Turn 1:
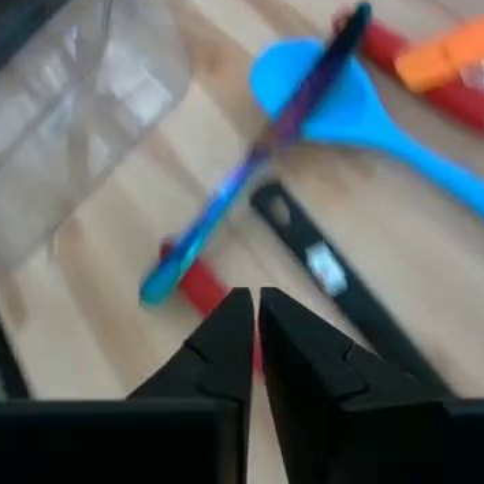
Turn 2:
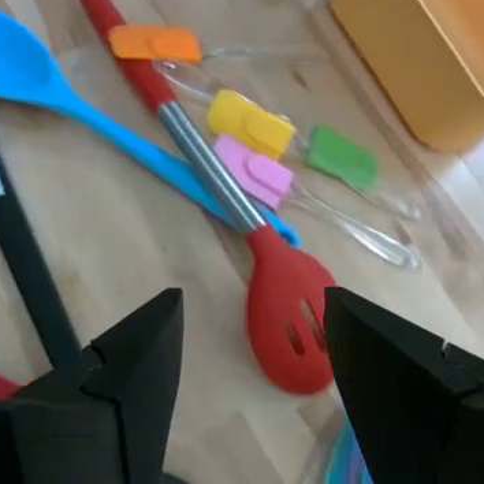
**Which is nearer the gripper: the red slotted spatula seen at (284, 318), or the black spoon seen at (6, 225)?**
red slotted spatula

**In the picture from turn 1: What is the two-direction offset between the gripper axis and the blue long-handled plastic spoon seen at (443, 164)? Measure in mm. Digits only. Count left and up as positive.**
(-106, 10)

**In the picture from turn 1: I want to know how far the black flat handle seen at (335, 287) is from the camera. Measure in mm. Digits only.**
246

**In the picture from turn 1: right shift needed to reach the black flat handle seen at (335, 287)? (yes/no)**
Yes.

